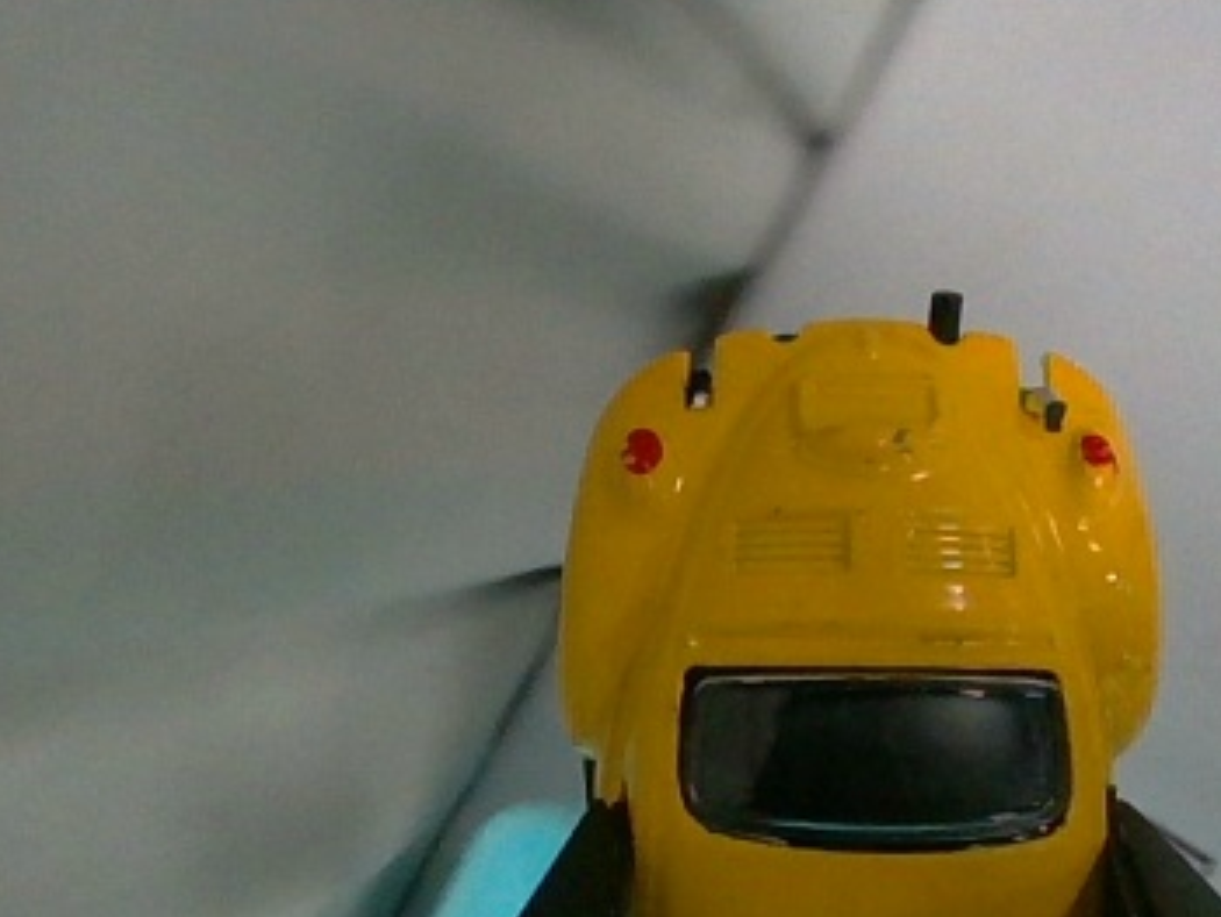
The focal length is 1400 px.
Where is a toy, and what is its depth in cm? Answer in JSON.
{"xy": [863, 608], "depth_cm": 9.1}
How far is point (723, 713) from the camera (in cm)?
9.1
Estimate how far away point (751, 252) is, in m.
0.356
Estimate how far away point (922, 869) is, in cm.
9.0
